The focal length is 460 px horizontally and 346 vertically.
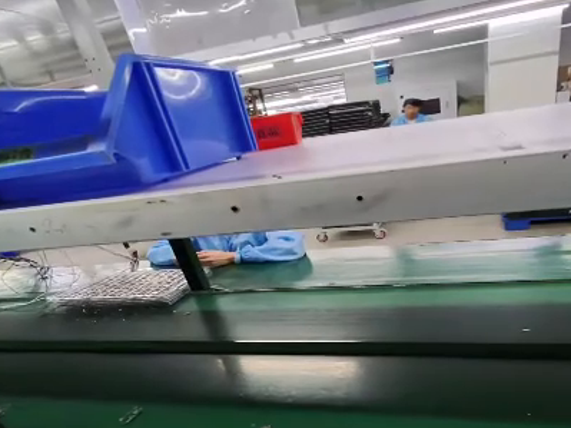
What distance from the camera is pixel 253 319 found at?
1.075 metres

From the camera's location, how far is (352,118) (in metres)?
3.257

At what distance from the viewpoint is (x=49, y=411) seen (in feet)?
2.419

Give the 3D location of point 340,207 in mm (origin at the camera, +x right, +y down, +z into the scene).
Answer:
(42, -6, 356)

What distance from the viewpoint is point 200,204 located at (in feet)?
1.281

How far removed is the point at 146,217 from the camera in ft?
1.354

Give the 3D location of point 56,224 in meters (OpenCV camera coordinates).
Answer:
(-0.212, 0.015, 0.446)

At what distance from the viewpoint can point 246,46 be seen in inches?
40.04

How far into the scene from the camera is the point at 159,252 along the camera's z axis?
1.603m

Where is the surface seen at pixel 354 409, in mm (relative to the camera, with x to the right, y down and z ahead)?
(103, 382, 610)

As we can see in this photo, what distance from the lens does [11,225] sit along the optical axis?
46.1cm

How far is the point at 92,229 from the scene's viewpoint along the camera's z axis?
437mm
